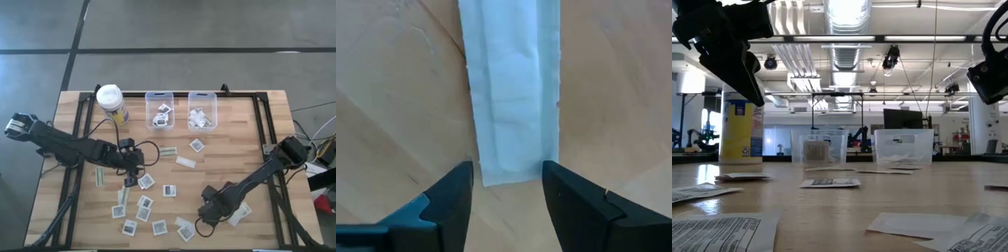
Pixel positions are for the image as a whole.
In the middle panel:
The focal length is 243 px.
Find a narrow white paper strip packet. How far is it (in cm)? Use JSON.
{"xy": [511, 89], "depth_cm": 9.0}
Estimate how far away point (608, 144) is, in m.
0.101
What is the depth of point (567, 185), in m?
0.082
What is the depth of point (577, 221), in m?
0.076
